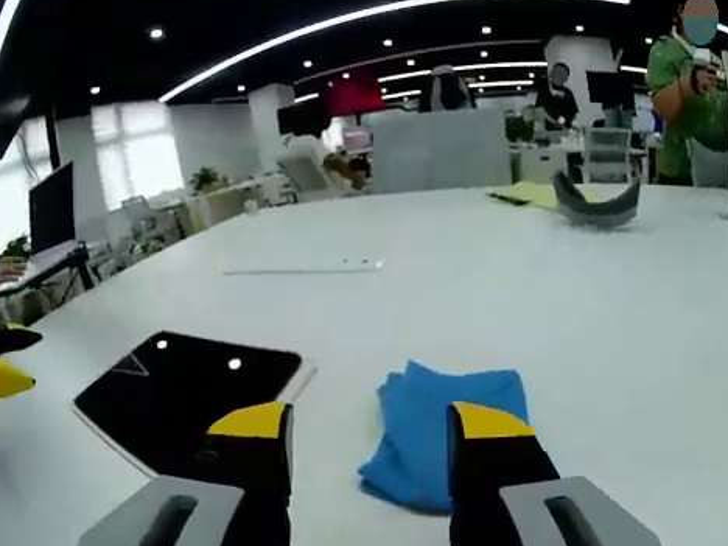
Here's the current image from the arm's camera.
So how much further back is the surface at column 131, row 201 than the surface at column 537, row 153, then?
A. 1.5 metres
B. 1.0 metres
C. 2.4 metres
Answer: B
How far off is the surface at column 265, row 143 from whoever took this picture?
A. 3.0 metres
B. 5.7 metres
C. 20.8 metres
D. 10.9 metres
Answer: B
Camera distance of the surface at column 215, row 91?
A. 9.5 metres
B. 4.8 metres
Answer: B
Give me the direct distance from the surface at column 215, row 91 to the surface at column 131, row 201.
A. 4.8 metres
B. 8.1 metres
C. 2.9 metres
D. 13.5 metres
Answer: C
